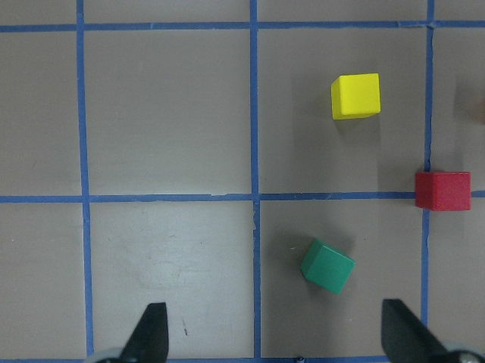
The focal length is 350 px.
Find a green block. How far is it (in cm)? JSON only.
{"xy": [326, 266], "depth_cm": 44.4}
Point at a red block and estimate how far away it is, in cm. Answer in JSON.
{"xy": [442, 190], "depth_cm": 44.0}
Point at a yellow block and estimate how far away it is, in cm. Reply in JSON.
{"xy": [356, 92], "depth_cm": 43.6}
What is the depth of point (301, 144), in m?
0.49
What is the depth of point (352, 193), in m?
0.49
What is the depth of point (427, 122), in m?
0.49
